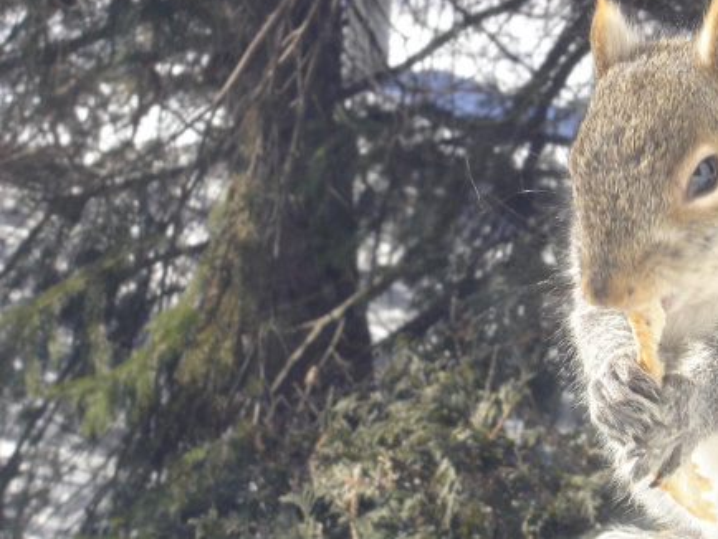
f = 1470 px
(1) I want to know how far the piece of bread seen at (654, 366) is from the camera. Round it.
Solution: around 28 cm
(2) Give the depth of point (700, 192) relative to the camera. Round it.
Solution: around 27 cm
(3) Measure the piece of bread seen at (654, 366) to point (606, 291), straight line. Round it.
Solution: around 3 cm
(4) How far is point (644, 243) from where the picture was taken? Round it.
Solution: around 27 cm
(5) Could you tell me how far apart point (680, 331) and point (644, 243) really are? Round it.
Solution: around 3 cm
(6) is point (680, 331) further away than 20 cm from cam
Solution: yes
(7) Less than 41 cm from the camera: is that where point (606, 291) is?
Solution: yes
